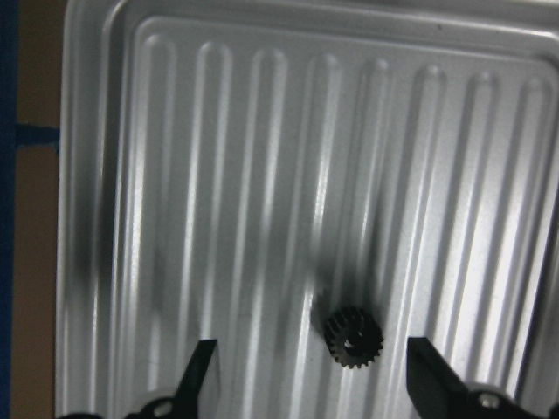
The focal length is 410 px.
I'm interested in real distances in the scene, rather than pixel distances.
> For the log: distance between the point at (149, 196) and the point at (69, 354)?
73 mm
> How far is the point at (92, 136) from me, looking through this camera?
151 mm
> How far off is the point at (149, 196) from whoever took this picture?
157 mm
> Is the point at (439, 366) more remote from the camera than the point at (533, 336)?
No
